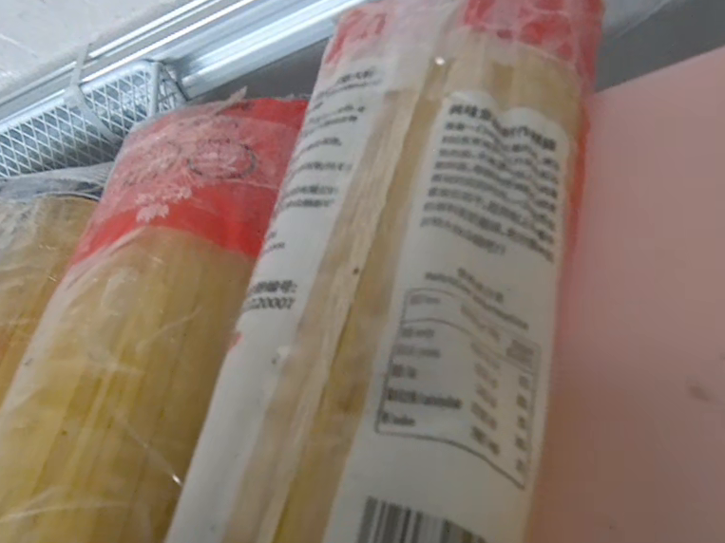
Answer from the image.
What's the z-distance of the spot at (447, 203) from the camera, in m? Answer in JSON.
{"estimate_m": 0.139}
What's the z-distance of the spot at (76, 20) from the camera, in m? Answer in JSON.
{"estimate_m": 0.320}
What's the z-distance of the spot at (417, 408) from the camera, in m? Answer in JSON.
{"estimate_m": 0.106}
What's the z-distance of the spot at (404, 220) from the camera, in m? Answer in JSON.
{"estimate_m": 0.138}
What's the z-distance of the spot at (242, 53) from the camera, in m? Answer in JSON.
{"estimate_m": 0.319}
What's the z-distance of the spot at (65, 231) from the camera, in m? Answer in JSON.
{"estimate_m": 0.220}
